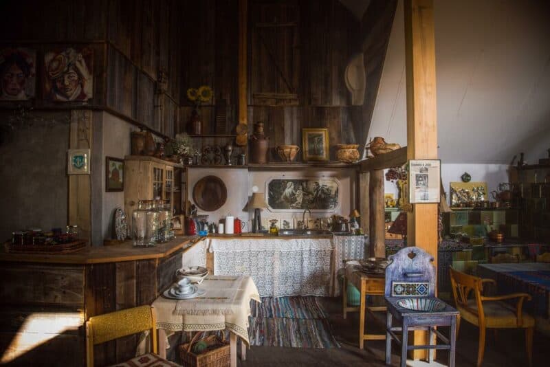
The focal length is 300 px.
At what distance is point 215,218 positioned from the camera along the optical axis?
6199 mm

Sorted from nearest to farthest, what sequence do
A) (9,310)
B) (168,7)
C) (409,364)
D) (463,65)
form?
(9,310) < (409,364) < (463,65) < (168,7)

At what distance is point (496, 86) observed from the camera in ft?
17.0

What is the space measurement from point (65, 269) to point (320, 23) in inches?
255

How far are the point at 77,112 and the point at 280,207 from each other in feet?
13.3

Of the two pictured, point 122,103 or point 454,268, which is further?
point 454,268

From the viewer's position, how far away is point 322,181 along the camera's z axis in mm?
6469

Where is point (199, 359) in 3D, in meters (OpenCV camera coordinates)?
(-0.73, 1.71, 2.89)

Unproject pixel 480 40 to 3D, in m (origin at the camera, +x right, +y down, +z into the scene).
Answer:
(3.19, -2.23, 4.63)

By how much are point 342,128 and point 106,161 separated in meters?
4.64

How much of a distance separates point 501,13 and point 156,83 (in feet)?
18.0

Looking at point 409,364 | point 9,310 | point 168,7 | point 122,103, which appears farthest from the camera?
point 168,7

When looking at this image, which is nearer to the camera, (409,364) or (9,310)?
(9,310)

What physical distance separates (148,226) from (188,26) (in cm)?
525

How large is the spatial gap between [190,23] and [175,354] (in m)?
6.34

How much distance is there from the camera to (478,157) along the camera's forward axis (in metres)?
6.71

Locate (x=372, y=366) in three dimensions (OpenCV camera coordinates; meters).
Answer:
(1.10, 2.06, 3.35)

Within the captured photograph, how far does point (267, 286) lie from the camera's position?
223 inches

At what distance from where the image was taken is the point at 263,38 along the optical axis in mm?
6516

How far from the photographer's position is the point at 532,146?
21.3 feet

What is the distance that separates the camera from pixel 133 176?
4.11 meters

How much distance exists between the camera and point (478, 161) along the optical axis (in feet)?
22.4

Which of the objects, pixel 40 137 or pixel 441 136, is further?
pixel 441 136
